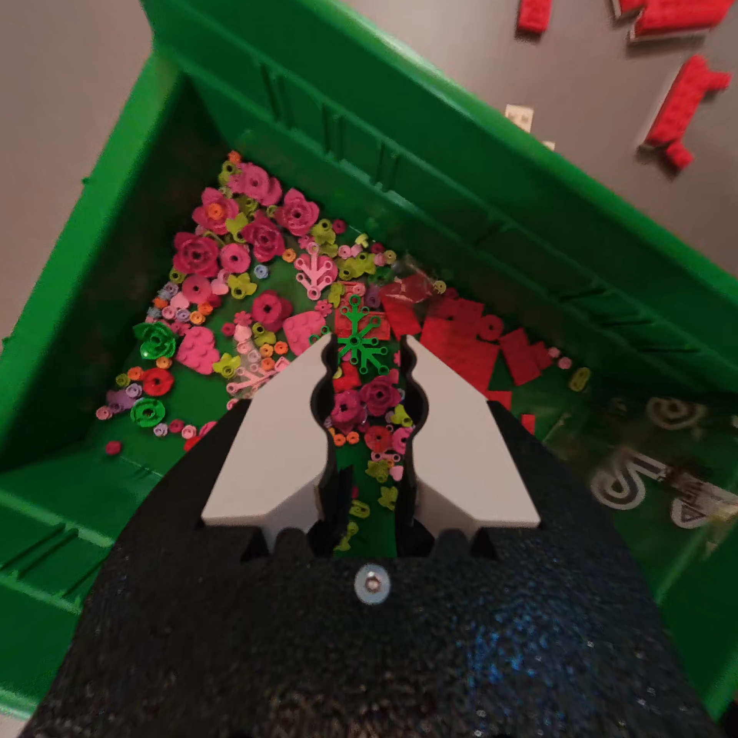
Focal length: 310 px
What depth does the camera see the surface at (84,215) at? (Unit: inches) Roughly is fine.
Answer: Its depth is about 5 in.
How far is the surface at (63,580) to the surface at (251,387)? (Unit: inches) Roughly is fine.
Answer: Just about 4 in.
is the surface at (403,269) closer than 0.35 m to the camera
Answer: yes
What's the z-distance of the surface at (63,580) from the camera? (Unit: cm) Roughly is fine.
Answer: Depth: 12 cm.
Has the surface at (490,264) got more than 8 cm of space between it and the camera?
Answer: yes
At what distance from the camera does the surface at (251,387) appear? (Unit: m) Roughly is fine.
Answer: Estimated at 0.18 m.
